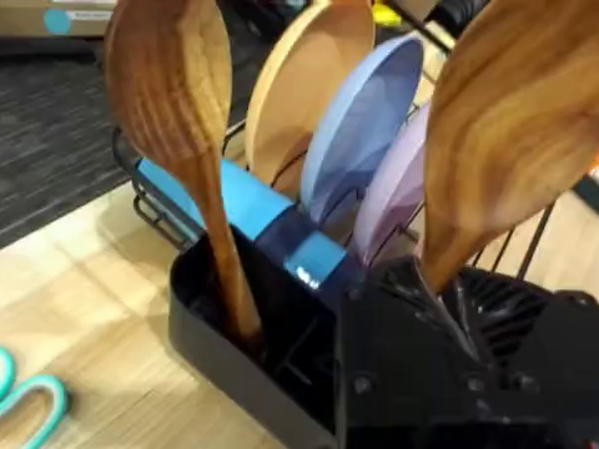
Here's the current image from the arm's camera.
Question: Which one is farther, camera-wise: the point at [144, 250] or the point at [85, 26]?
(A) the point at [85, 26]
(B) the point at [144, 250]
Answer: A

Question: Which is nearer to the camera, would you say: the point at [155, 413] or the point at [320, 45]?
(A) the point at [320, 45]
(B) the point at [155, 413]
Answer: B

Question: Check whether the distance from the camera to the point at [192, 420] is below 0.8 m.
(A) No
(B) Yes
Answer: B

Question: What depth does the camera see the point at [75, 129] at?
(A) 2.972 m
(B) 1.422 m
Answer: B

Question: What distance is the point at [196, 111] from the camera at?
(A) 0.434 m
(B) 0.216 m
Answer: B

